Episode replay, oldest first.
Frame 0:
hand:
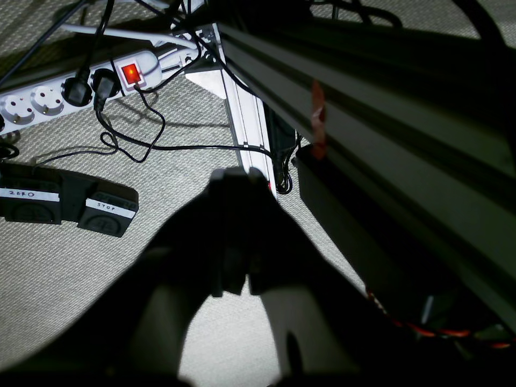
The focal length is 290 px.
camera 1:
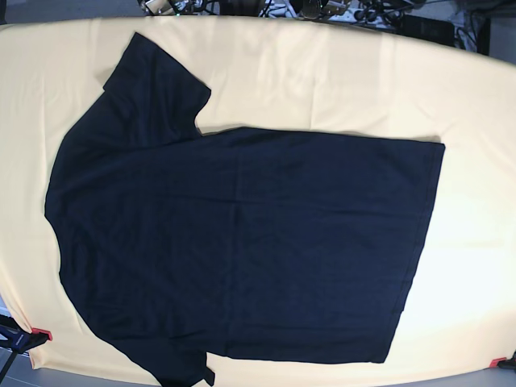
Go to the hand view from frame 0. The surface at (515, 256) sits 10 cm from the camera.
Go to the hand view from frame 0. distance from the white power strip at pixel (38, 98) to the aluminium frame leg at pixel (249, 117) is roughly 32 cm
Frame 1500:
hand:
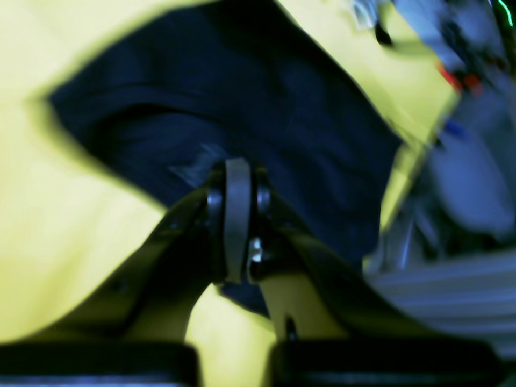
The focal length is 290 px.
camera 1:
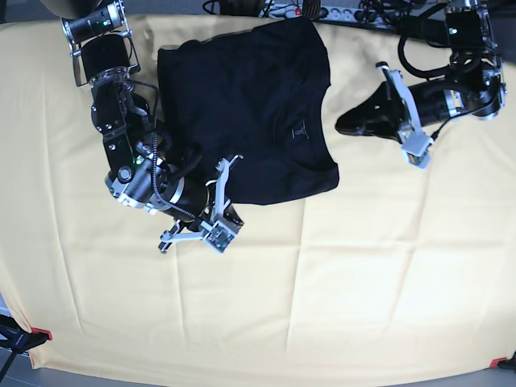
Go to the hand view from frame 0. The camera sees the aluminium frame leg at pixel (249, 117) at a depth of 53 cm.
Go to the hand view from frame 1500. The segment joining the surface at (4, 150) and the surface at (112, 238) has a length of 9 cm.
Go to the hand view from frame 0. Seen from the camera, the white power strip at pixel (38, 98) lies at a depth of 37 cm.
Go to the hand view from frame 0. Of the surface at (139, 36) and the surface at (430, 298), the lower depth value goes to the surface at (430, 298).
